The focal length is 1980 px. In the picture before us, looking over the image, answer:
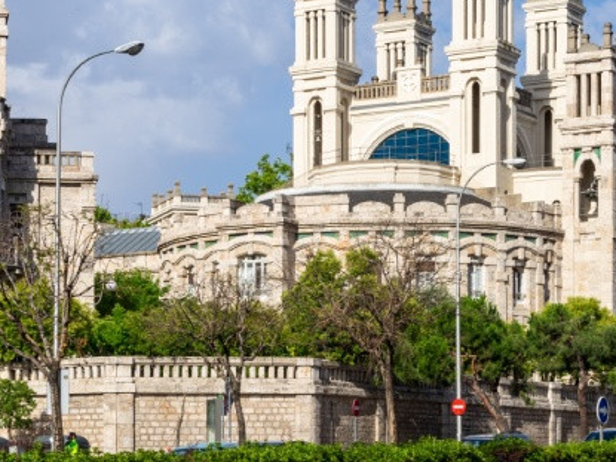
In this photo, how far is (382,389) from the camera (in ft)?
209

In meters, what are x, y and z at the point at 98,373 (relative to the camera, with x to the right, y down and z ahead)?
(-6.18, 4.21, 58.56)

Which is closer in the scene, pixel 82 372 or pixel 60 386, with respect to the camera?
pixel 60 386

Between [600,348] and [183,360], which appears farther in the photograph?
[600,348]

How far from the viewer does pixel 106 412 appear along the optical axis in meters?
58.0

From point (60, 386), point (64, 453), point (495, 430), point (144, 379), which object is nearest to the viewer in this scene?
point (64, 453)

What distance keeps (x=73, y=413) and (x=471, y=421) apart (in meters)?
15.7

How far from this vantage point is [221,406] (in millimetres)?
58986

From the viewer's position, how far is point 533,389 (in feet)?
238

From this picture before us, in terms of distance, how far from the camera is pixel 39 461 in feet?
82.3

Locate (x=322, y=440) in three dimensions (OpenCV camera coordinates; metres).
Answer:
(0.44, 6.25, 59.40)

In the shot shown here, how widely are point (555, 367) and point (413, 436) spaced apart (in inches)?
505

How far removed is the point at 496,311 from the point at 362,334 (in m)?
15.7

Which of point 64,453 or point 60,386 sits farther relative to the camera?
point 60,386

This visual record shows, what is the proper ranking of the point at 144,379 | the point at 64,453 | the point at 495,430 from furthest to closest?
the point at 495,430 → the point at 144,379 → the point at 64,453

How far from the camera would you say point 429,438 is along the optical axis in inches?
1385

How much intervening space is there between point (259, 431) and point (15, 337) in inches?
344

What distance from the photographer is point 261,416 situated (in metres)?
59.5

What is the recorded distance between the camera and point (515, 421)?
71079 millimetres

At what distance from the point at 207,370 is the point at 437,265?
871 inches

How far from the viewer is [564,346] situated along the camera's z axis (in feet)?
250

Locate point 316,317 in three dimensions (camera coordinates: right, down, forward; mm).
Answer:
(299, 2900, 66945)

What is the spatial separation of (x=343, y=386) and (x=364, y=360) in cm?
590
